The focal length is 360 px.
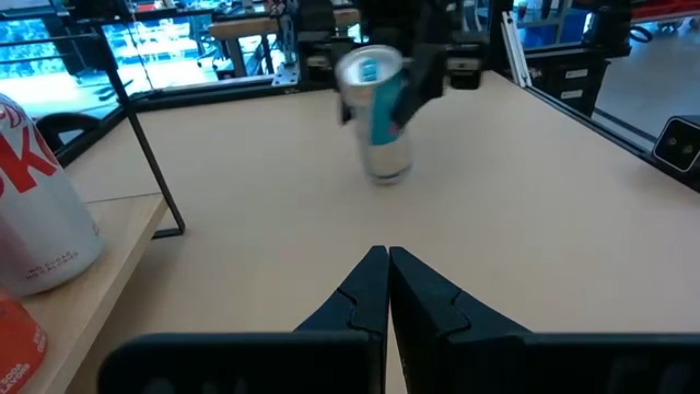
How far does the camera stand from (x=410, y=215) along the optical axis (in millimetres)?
361

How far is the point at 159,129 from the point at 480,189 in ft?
1.853

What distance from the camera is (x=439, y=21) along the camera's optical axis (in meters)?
0.309

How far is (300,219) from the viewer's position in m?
0.370

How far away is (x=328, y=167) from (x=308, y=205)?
86mm

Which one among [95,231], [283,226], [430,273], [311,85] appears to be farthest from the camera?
[311,85]

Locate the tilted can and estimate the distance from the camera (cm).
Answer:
(376, 118), 31.3 cm

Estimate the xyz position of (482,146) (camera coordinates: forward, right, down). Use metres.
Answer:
(0.473, 0.174, -0.074)

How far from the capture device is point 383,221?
0.356 metres

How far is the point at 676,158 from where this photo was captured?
1.222 feet

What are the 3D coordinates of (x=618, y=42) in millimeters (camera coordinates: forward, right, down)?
(816, 619, -371)

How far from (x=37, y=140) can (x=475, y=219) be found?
1.122ft

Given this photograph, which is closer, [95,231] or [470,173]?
[95,231]

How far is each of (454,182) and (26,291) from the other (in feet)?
1.245

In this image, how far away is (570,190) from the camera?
372 millimetres

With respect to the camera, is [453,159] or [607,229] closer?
[607,229]

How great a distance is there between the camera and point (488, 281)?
0.279m

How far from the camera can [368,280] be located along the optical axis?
0.262ft
